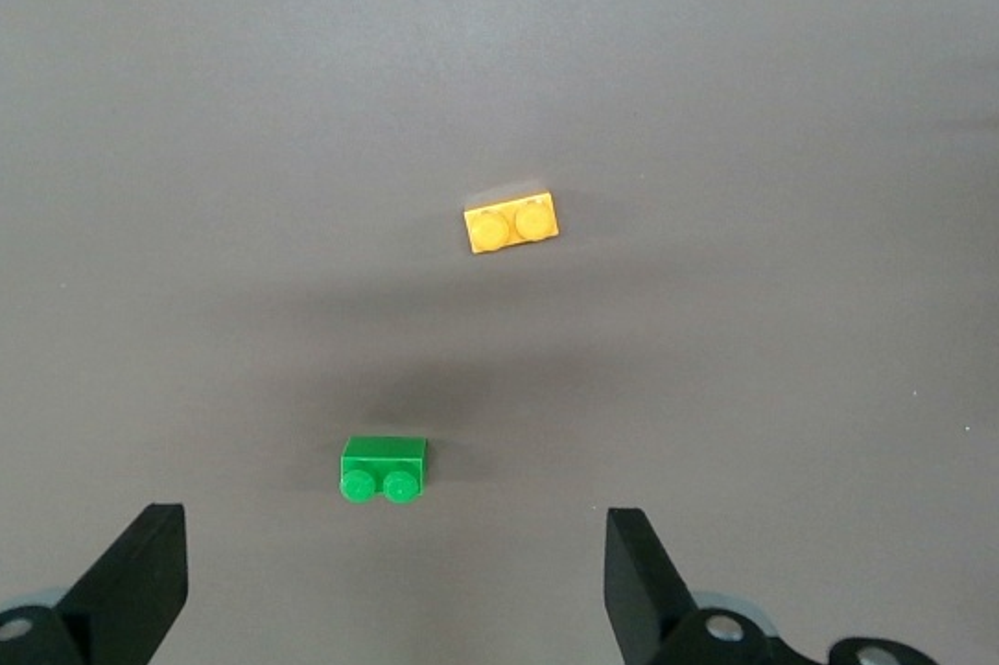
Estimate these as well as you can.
Does the width of the green two-stud brick at pixel (387, 466) fall short of 30 mm? (Y/N) N
Answer up or down. In the frame, which way is the yellow block at pixel (522, 220) from the green two-stud brick at pixel (387, 466)? up
